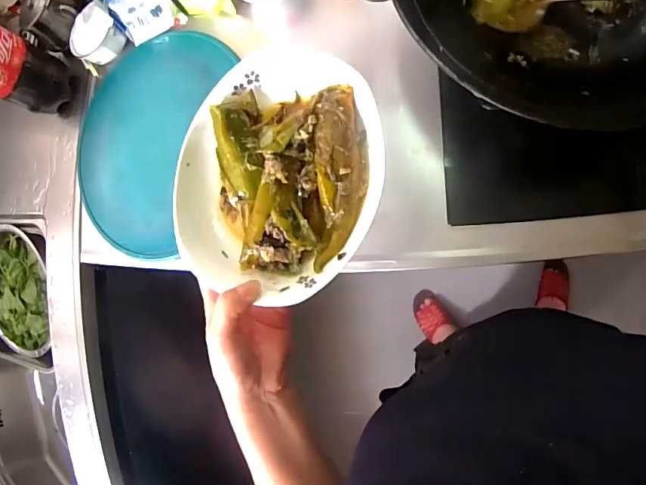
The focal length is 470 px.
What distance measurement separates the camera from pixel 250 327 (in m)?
0.392

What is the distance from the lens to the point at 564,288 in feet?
3.857

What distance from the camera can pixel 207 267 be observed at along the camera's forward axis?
1.242 feet

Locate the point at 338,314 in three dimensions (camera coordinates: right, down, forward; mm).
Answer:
(41, 211, 1360)

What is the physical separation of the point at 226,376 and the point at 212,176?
0.172 meters

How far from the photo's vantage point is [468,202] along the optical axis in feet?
1.793

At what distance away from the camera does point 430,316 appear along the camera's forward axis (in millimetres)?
1289

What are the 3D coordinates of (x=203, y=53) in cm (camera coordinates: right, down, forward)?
(-20.0, -28.2, 67.2)

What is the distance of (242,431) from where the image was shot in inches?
14.96

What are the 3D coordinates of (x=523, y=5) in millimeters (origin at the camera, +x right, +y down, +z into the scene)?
(227, -273, 450)

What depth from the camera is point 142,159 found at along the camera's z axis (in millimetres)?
665

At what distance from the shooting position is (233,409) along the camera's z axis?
376 millimetres

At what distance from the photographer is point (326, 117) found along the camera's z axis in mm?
364
